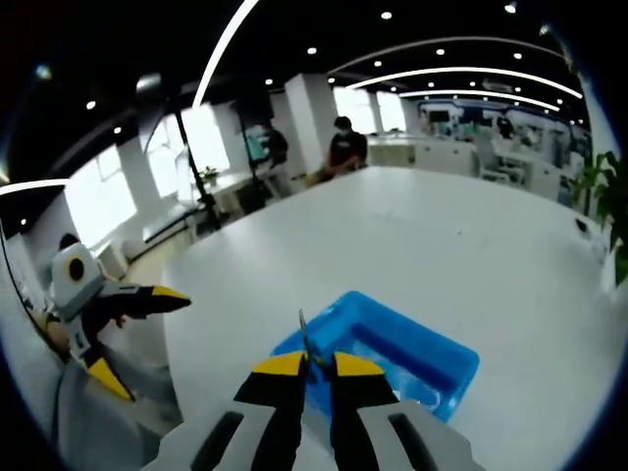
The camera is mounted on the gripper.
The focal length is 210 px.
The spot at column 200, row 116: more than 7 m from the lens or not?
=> No
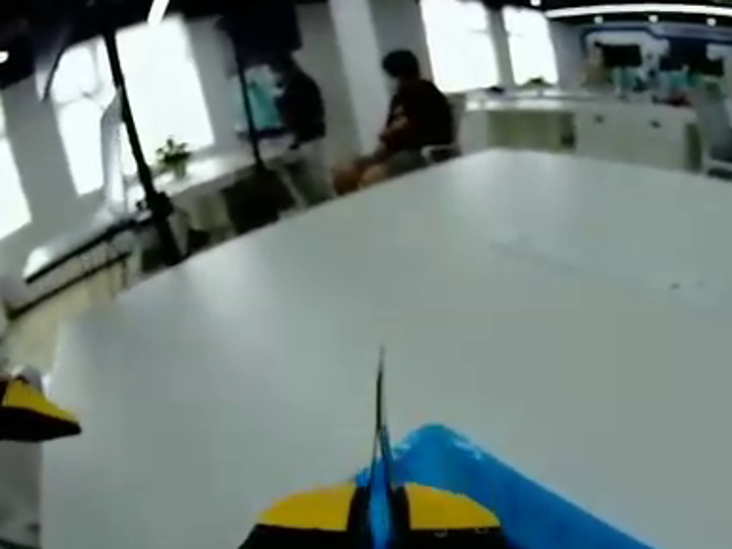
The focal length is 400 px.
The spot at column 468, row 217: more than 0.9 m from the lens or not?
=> No
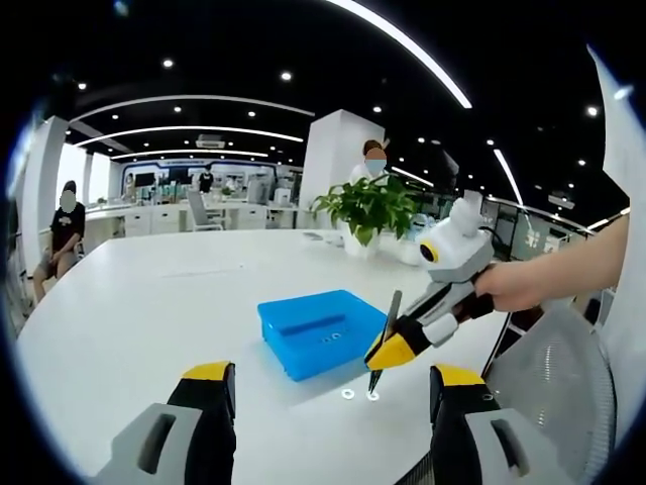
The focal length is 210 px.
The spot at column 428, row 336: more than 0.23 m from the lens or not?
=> No
